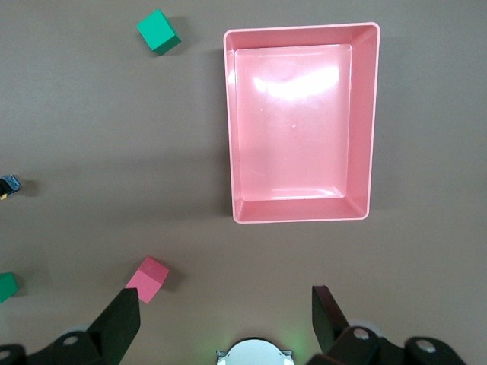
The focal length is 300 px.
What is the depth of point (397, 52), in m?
0.54
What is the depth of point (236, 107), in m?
0.56
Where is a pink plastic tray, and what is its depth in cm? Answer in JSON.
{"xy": [365, 122], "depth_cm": 50.6}
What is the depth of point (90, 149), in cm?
60.3
